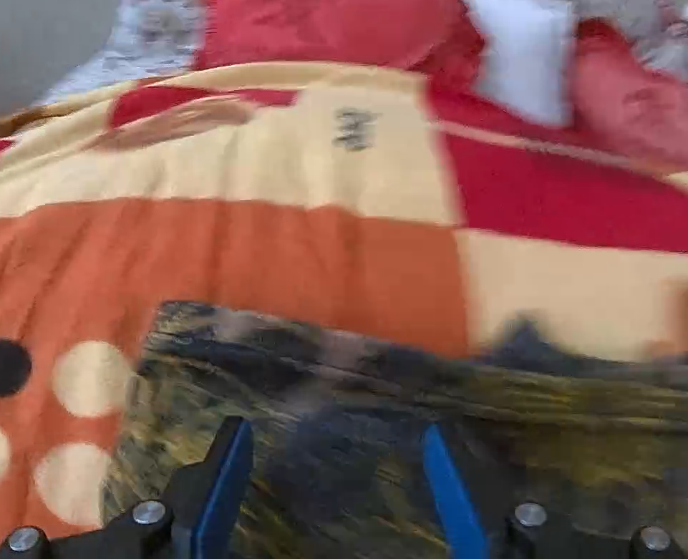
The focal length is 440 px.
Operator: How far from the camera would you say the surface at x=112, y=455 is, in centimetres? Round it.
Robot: 13cm from the camera.
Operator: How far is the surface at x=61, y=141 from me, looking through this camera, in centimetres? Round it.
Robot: Roughly 27cm from the viewpoint.
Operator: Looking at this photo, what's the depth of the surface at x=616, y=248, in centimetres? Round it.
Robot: Somewhere near 22cm.
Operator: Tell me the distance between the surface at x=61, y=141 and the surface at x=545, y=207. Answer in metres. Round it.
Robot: About 0.33m apart.
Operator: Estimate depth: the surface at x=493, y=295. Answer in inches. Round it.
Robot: The depth is 7in.
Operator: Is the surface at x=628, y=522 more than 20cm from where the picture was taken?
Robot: No
